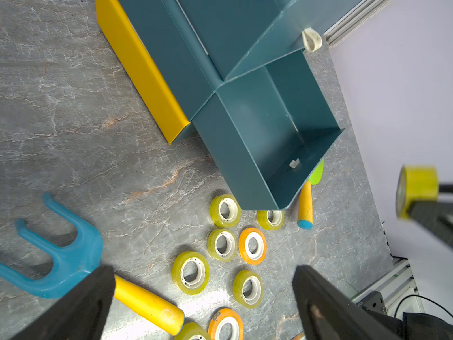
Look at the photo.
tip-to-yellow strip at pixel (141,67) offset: left: 75 millimeters; up: 84 millimeters; forward: 209 millimeters
